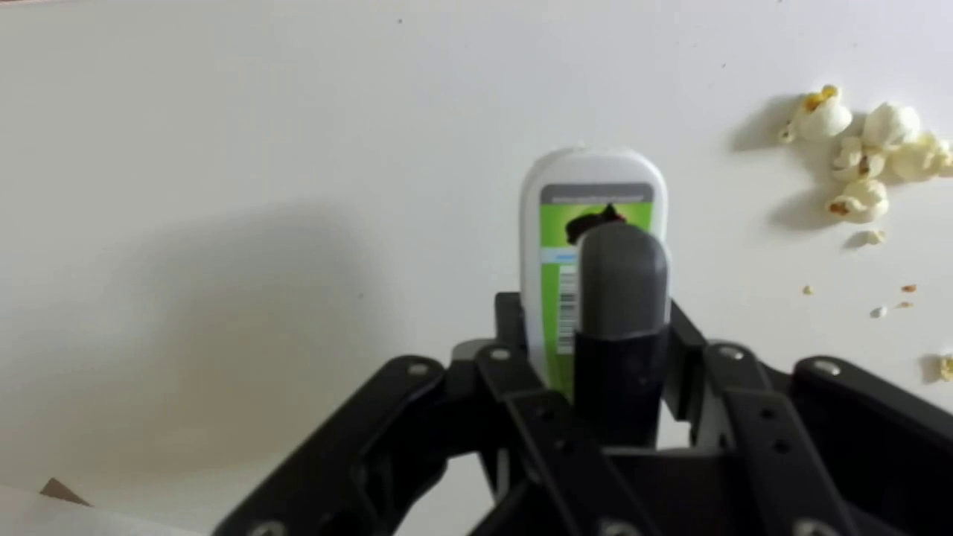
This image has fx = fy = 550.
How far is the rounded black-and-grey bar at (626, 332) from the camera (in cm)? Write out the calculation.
Real size ≈ 2.1 cm
Edge pixels: (576, 330), (668, 334)
Size in the image = √((668 − 576)² + (334 − 330)²) = 92 px
Distance = focal length × real size ÷ size in the image = 550 × 2.1 ÷ 92 = 12.6 cm
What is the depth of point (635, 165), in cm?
13.6
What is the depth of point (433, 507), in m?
0.25
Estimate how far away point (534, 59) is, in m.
0.20
